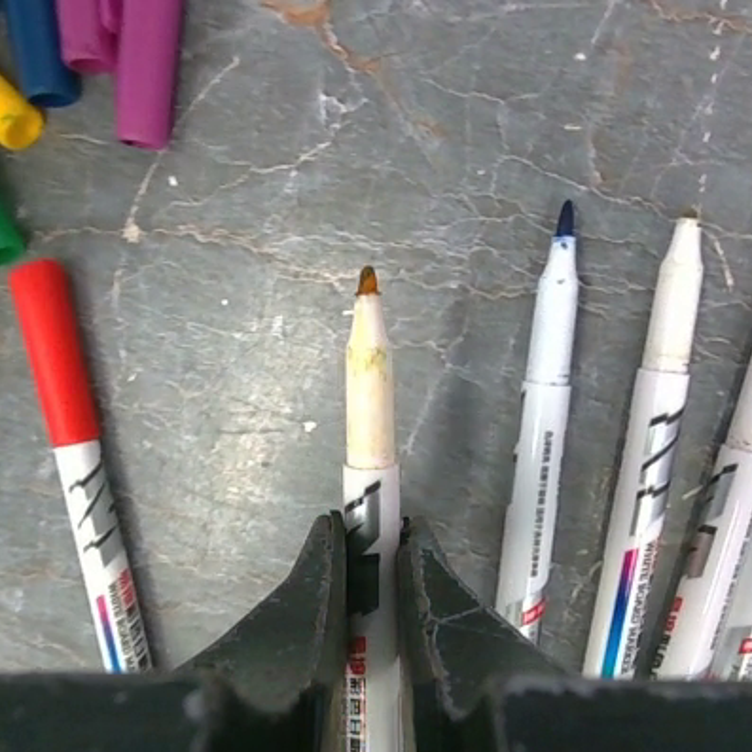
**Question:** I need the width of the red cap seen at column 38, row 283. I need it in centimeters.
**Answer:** 1.1 centimeters

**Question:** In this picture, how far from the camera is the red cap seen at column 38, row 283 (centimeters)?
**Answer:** 16.3 centimeters

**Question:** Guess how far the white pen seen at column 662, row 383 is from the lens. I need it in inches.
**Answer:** 5.6 inches

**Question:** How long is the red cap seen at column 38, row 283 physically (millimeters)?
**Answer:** 41 millimeters

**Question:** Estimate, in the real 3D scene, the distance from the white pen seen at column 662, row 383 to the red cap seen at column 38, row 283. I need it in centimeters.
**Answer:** 13.4 centimeters

